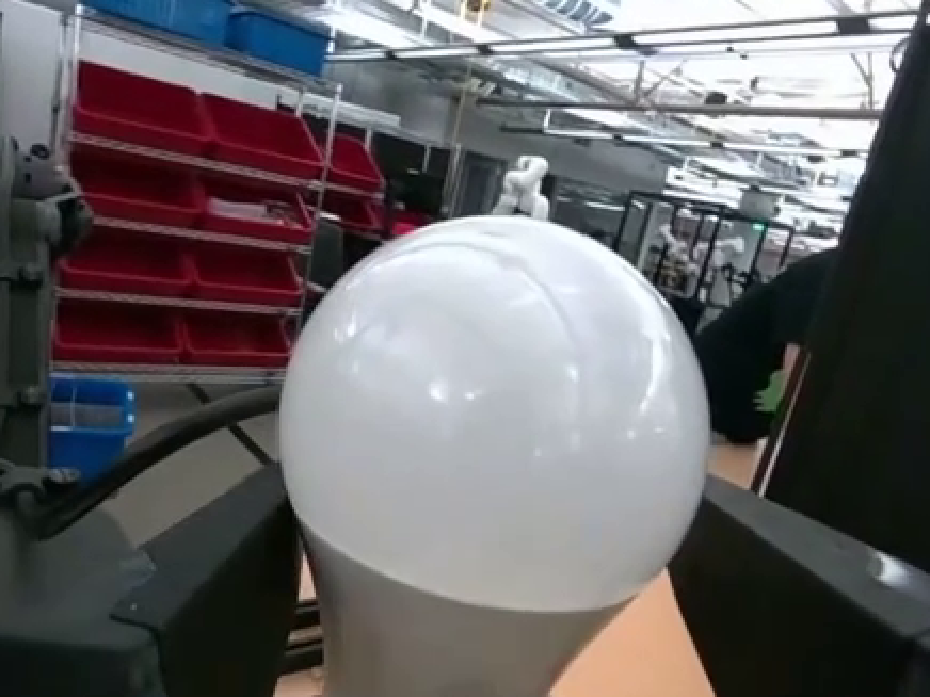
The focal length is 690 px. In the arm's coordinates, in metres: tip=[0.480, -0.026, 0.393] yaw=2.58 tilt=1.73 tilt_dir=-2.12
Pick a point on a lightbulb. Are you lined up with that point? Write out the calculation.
Lightbulb: pixel (493, 435)
Spot straight below the gripper: (484, 482)
Gap right in the image ~ -0.003 m
Gap up in the image ~ -0.025 m (measured parallel to the ground, though from here the point appears above the landing spot)
Image right, in the arm's axes = (cos(yaw), sin(yaw)) = (cos(2.58), sin(2.58)) = (-0.846, 0.533)
Image up, in the arm's axes = (-sin(yaw), cos(yaw)) = (-0.533, -0.846)
Move = gap right * image right + gap up * image up = -0.003 * (-0.846, 0.533) + (-0.025) * (-0.533, -0.846) = (0.016, 0.020) m
Target = tip + move = (0.480, -0.026) + (0.016, 0.020) = (0.496, -0.006) m
Distance to move = sqrt(0.016**2 + 0.020**2) = 0.026 m
Lined up (within 0.02 m)? 0.026 >= 0.02, so no
